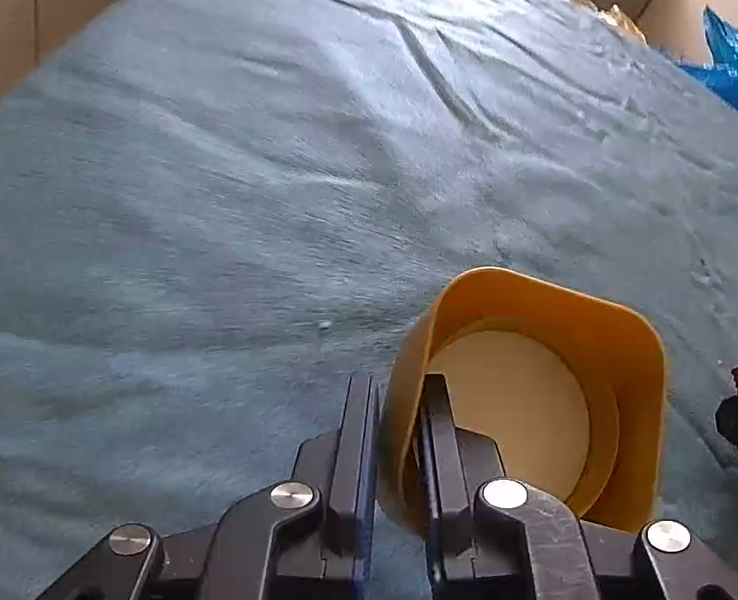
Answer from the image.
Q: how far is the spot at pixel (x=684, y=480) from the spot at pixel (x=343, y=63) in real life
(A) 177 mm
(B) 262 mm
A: (B)
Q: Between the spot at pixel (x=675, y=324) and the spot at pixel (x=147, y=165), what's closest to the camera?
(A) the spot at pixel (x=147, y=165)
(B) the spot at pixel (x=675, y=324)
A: (A)
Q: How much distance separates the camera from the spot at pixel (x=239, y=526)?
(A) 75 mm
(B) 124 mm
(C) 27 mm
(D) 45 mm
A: (A)
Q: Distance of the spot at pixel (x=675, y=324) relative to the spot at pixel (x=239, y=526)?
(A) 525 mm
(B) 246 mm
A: (B)
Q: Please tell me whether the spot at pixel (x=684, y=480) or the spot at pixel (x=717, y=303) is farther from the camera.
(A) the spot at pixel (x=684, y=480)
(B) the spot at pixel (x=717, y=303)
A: (B)
